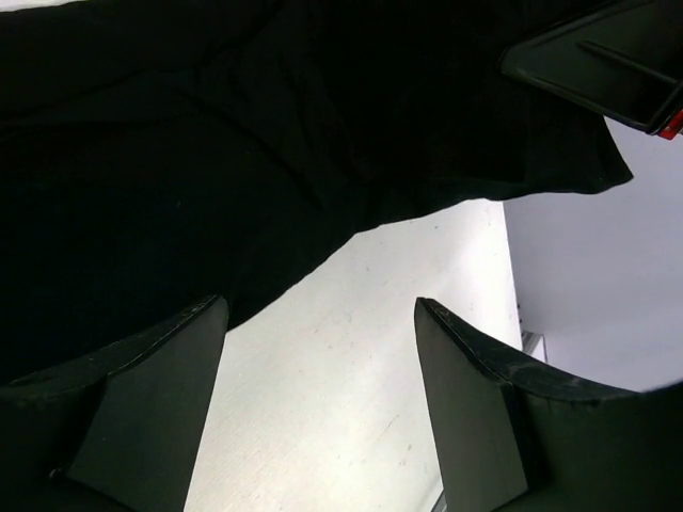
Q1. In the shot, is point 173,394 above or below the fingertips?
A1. Below.

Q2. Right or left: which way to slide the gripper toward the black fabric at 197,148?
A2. Left.

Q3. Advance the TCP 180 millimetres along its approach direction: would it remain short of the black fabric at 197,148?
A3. No.

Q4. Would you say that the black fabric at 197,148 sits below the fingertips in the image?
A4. No.

